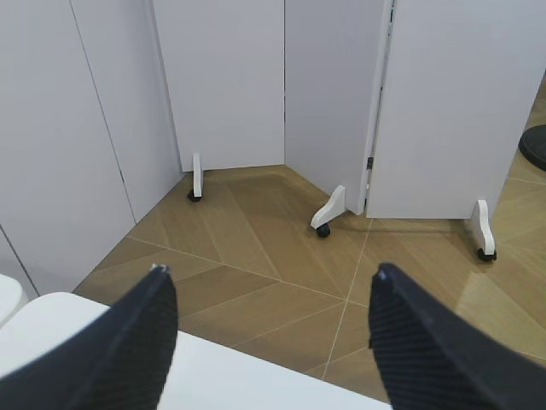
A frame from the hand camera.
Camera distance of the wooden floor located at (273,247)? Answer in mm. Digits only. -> 1350
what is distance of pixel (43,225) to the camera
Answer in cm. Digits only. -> 105
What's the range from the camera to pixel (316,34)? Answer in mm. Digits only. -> 1202
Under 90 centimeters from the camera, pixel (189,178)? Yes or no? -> no
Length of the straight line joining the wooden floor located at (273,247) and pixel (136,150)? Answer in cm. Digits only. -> 54
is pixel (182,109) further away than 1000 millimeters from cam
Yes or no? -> yes
